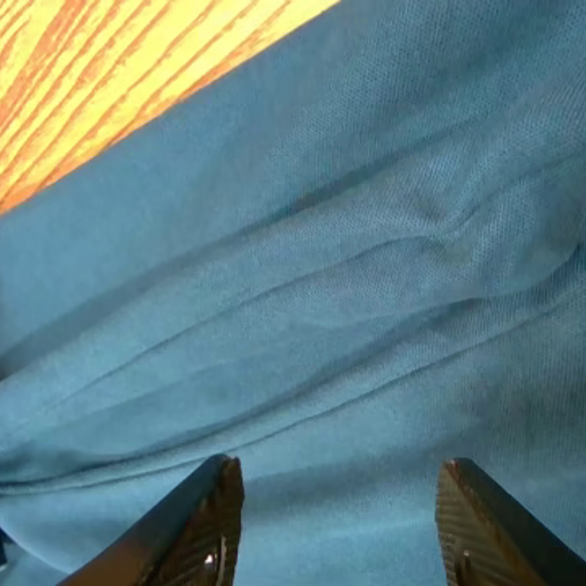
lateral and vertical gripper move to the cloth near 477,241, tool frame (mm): 38 to the right; 23 up
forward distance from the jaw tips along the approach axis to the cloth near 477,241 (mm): 67
